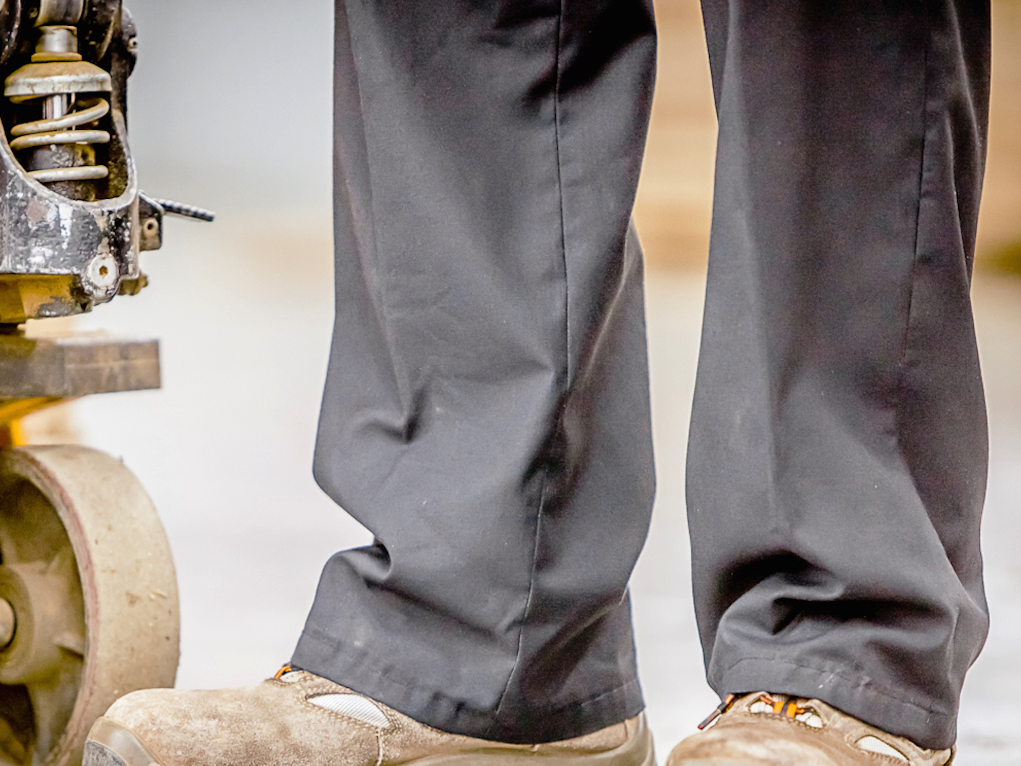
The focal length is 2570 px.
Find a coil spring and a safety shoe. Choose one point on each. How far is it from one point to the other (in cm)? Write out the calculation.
Coil spring: pixel (63, 135), depth ~ 132.5 cm
Safety shoe: pixel (350, 764), depth ~ 131.5 cm
Difference in the image plane ~ 35.5 cm
Depth difference = 132.5 - 131.5 = 1.0 cm
Distance = sqrt(difference in the image plane**2 + depth difference**2) = sqrt(35.5**2 + 1.0**2) = 35.5 cm
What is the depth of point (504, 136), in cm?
133.0
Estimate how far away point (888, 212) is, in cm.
121.7
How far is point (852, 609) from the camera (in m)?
1.213
